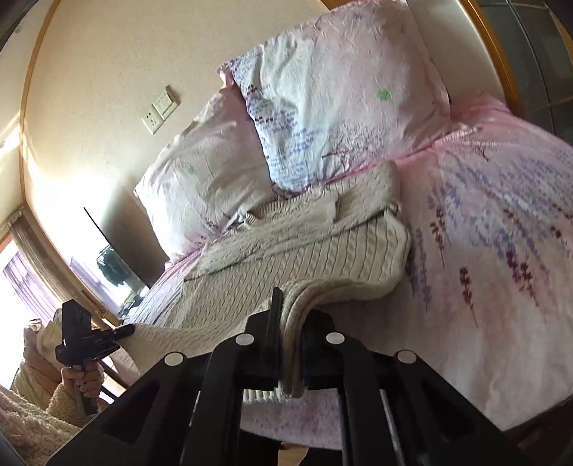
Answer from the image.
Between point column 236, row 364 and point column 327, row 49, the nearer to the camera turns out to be point column 236, row 364.
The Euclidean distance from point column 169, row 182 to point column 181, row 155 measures 3.5 inches.
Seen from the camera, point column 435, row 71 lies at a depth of 12.7 inches.
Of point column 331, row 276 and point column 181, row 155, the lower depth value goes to point column 331, row 276.
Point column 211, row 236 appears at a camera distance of 26.0 inches.
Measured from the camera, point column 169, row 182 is 23.6 inches away.
